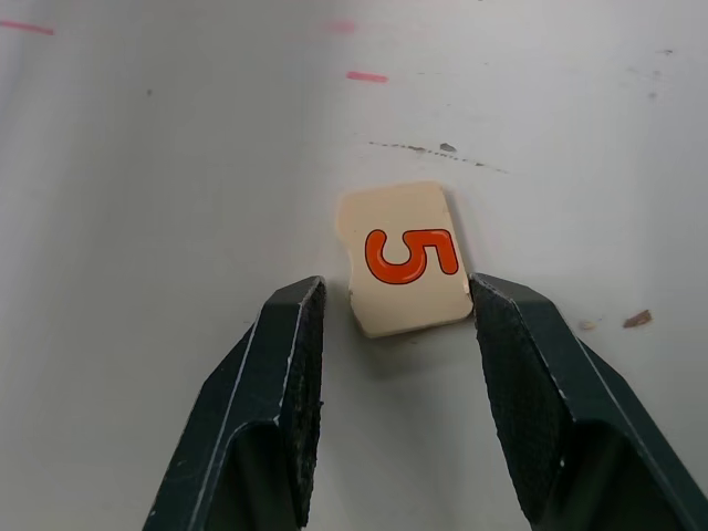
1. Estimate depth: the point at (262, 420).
The depth is 57 millimeters.
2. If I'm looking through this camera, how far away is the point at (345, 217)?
The depth is 105 millimeters.
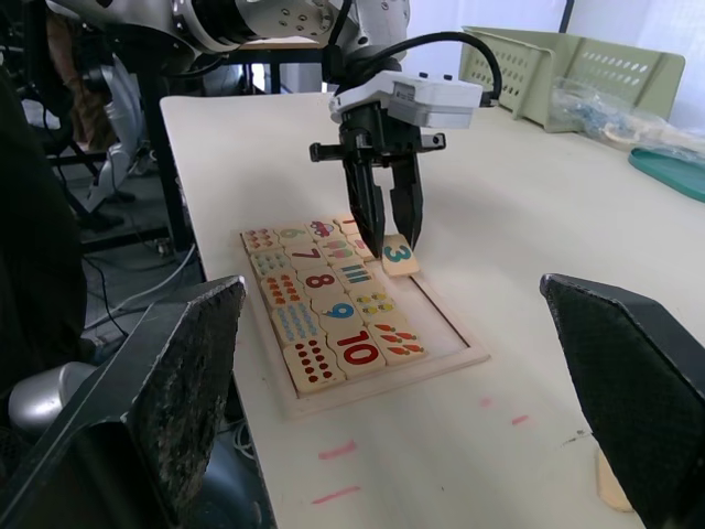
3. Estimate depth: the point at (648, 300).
The depth is 75 millimeters.
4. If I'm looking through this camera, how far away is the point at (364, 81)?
The depth is 295 millimeters.
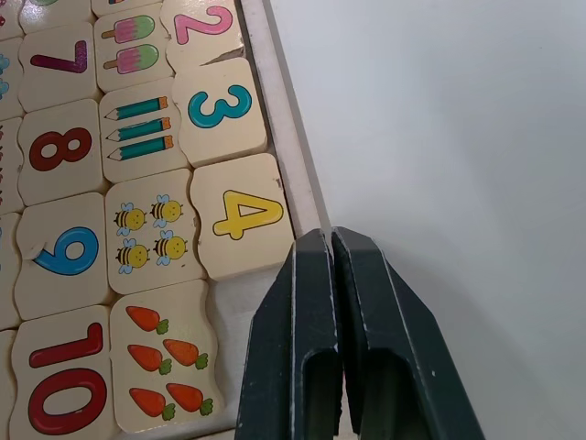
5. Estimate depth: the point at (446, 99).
The depth is 115 millimeters.
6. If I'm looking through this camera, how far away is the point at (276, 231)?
The depth is 103 millimeters.
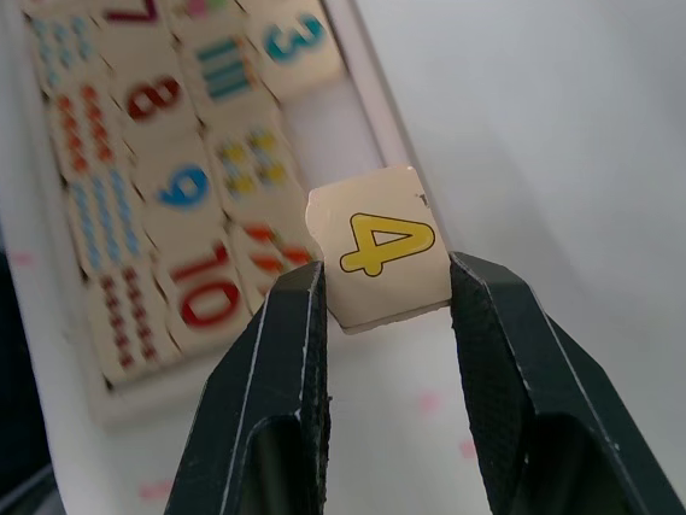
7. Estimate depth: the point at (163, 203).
The depth is 160 millimeters.
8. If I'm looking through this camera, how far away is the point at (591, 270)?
The depth is 140 millimeters.
